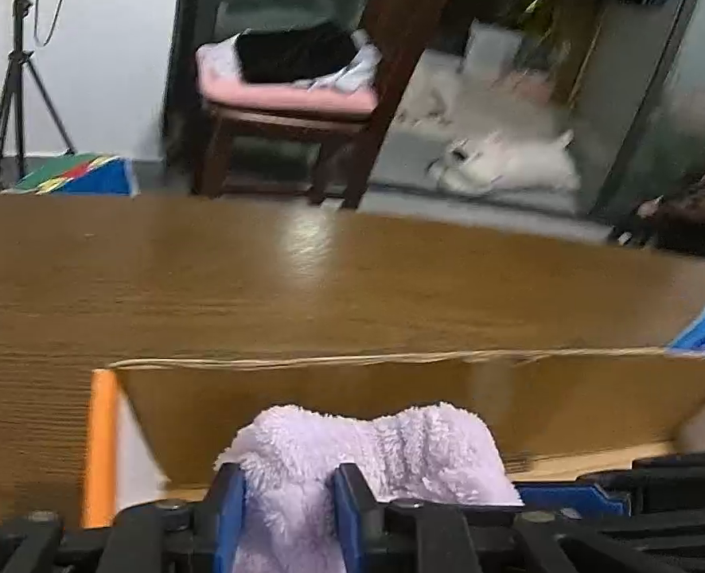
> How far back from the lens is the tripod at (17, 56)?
47 inches
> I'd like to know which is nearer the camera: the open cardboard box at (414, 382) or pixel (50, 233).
The open cardboard box at (414, 382)
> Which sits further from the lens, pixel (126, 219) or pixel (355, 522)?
Pixel (126, 219)
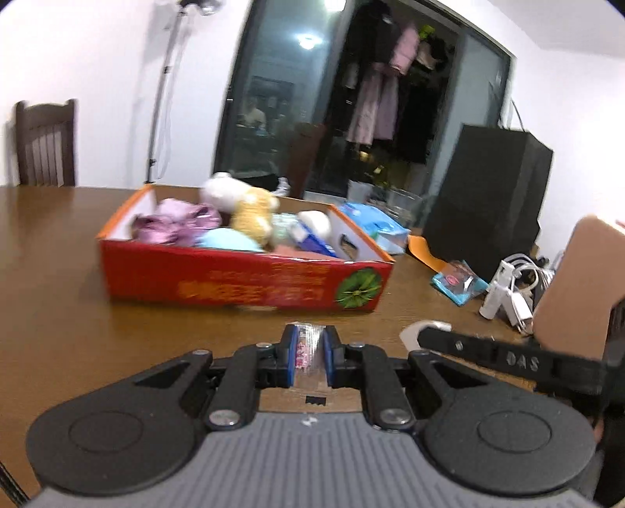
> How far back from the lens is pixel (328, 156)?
134 inches
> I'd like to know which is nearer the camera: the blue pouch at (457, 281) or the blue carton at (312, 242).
The blue carton
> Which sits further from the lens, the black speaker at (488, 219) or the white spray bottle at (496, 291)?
The black speaker
